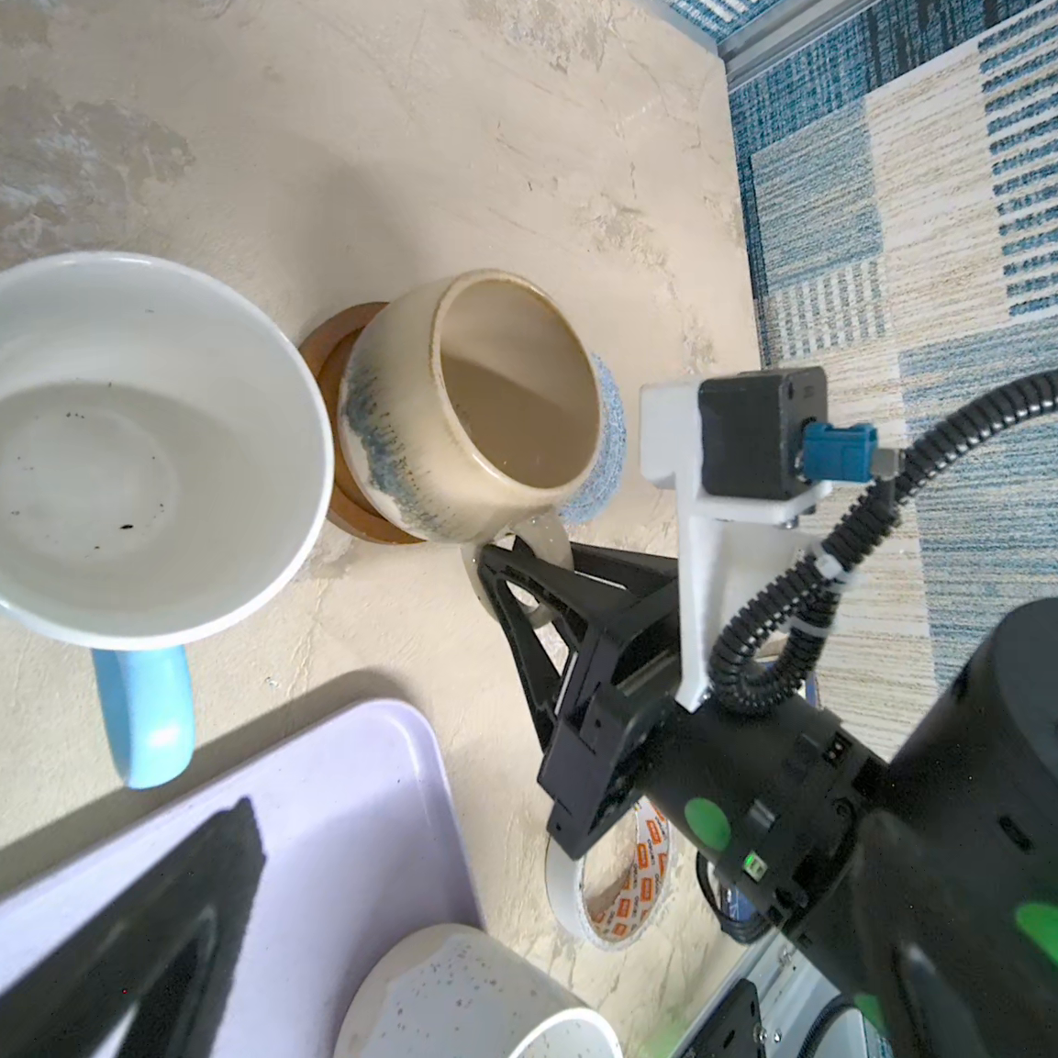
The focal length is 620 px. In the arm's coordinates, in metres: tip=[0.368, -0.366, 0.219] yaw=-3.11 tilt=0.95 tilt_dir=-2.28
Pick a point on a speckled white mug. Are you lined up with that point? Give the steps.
Speckled white mug: pixel (451, 1000)
Where the gripper would land, going straight down: (184, 713)
Error right in the image ~ 0.086 m
Error up in the image ~ -0.102 m
Image right, in the arm's axes = (cos(yaw), sin(yaw)) = (cos(-3.11), sin(-3.11)) = (-1.000, -0.032)
Image up, in the arm's axes = (-sin(yaw), cos(yaw)) = (0.032, -1.000)
Move = error right * image right + error up * image up = 0.086 * (-1.000, -0.032) + (-0.102) * (0.032, -1.000) = (-0.089, 0.099) m
New position = tip + move = (0.368, -0.366) + (-0.089, 0.099) = (0.279, -0.267) m
Distance to move = sqrt((-0.089)**2 + 0.099**2) = 0.133 m
Lined up (within 0.02 m)? 0.133 >= 0.02, so no
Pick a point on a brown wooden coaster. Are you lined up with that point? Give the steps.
Brown wooden coaster: pixel (328, 346)
Where the gripper would land, going straight down: (184, 713)
Error right in the image ~ 0.039 m
Error up in the image ~ 0.145 m
Image right, in the arm's axes = (cos(yaw), sin(yaw)) = (cos(-3.11), sin(-3.11)) = (-1.000, -0.032)
Image up, in the arm's axes = (-sin(yaw), cos(yaw)) = (0.032, -1.000)
Move = error right * image right + error up * image up = 0.039 * (-1.000, -0.032) + 0.145 * (0.032, -1.000) = (-0.034, -0.146) m
New position = tip + move = (0.368, -0.366) + (-0.034, -0.146) = (0.334, -0.512) m
Distance to move = sqrt((-0.034)**2 + (-0.146)**2) = 0.150 m
Lined up (within 0.02 m)? 0.150 >= 0.02, so no
